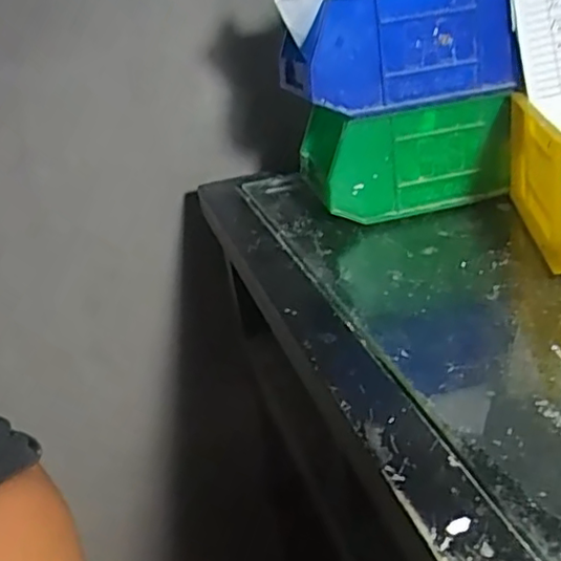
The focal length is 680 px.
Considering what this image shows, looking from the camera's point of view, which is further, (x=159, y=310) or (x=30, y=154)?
(x=159, y=310)

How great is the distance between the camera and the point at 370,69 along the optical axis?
473 mm

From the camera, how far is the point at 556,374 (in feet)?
1.099

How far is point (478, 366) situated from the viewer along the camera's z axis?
35.1 centimetres

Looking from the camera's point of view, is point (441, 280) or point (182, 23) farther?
point (182, 23)

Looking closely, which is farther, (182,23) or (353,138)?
(182,23)

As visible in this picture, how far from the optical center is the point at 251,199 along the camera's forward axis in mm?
629

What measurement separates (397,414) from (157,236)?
502mm

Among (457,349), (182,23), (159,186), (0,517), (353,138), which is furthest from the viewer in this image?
(159,186)

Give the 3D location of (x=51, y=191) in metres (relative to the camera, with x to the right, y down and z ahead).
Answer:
(-0.245, -0.096, 0.732)

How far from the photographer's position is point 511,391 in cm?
33.1

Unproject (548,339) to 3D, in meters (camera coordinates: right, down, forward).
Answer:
(0.146, 0.032, 0.364)

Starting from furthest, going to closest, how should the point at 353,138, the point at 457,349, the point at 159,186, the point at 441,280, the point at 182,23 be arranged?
the point at 159,186 > the point at 182,23 > the point at 353,138 > the point at 441,280 > the point at 457,349

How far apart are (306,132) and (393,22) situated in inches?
5.27

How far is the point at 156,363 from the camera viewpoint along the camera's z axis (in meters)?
0.811

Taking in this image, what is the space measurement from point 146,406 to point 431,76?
20.41 inches

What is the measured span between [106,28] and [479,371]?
0.517m

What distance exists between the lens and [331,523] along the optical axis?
0.773 meters

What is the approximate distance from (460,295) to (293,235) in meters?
0.163

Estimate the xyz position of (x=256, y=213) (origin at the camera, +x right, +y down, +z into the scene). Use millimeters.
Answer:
(-21, -59, 596)

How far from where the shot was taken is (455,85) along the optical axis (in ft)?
1.611

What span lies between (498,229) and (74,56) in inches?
17.83

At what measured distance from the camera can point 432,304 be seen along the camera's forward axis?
0.414m
